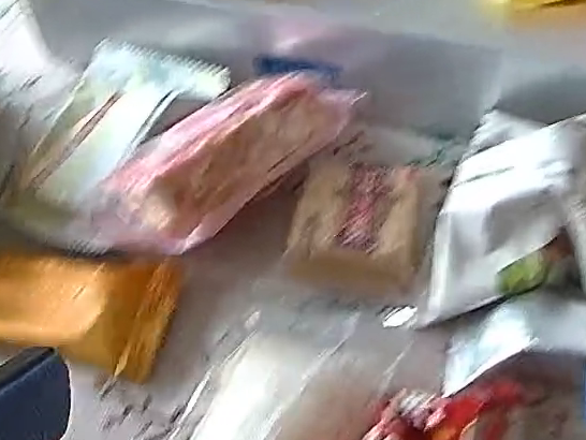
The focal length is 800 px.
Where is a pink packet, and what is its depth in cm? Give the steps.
Location: (223, 156)
Edges: (114, 240), (320, 80)
Span in the image = sqrt((320 - 114)**2 + (240 - 80)**2) = 261 px
Actual span ~ 8.4 cm
Distance = focal length * actual span / span in the image = 800 * 8.4 / 261 = 25.7 cm
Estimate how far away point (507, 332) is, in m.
0.22
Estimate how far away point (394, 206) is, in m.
0.24
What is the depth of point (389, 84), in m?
0.28
